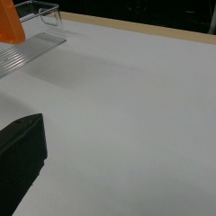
Range to the point at (x=175, y=26)? Use meters. Roughly is fine. Number only. -> 1.74
Range to the point at (x=151, y=182)? Use meters. Roughly is fine. Number only. -> 0.19
Range to the point at (x=156, y=21)? Use meters. Roughly is fine. Number only. -> 1.89
Range to the point at (x=174, y=155)? Use meters. Roughly is fine. Number only. -> 0.20
